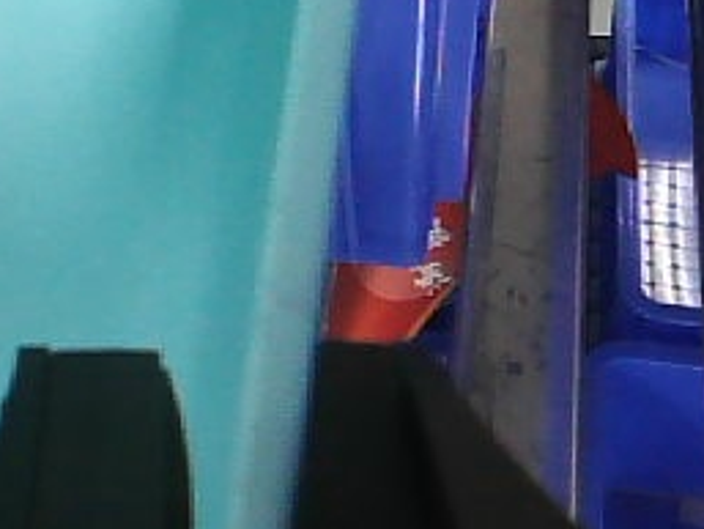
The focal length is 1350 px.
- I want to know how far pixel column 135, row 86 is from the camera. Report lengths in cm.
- 21.7 centimetres, roughly.
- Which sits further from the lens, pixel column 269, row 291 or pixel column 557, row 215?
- Looks like pixel column 557, row 215.
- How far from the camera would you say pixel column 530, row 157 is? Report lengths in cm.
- The depth is 49.5 centimetres.
